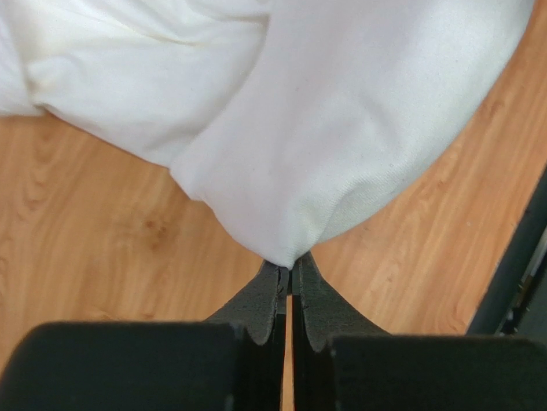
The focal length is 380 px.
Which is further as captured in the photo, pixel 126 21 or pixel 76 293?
pixel 76 293

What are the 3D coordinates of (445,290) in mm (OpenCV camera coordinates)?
(145, 71, 307)

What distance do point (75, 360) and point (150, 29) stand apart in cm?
28.8

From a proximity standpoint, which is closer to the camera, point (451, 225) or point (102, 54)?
point (102, 54)

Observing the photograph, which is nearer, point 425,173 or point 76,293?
point 425,173

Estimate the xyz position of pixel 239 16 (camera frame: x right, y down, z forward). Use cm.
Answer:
(-2.4, -13.4, 26.9)

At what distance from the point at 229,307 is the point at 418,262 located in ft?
0.841

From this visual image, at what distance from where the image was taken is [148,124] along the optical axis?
282 millimetres

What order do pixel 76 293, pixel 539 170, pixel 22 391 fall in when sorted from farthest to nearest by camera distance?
1. pixel 76 293
2. pixel 539 170
3. pixel 22 391

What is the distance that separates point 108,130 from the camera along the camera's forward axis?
11.35 inches

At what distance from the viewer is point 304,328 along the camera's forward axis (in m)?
0.072

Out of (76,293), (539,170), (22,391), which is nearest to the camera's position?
(22,391)

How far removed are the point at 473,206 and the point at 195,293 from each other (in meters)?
0.239

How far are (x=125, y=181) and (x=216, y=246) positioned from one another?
8.7 cm

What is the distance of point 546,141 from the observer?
0.287m

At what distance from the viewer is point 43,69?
27.5cm

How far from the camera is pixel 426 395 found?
0.094 ft

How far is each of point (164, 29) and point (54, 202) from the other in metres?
0.160

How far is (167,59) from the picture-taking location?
0.277 metres

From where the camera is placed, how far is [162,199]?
0.304 meters

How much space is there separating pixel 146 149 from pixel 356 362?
0.949 ft

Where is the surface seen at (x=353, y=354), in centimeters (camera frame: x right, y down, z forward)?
(0.7, 1.2, 3.1)

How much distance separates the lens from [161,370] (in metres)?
0.031
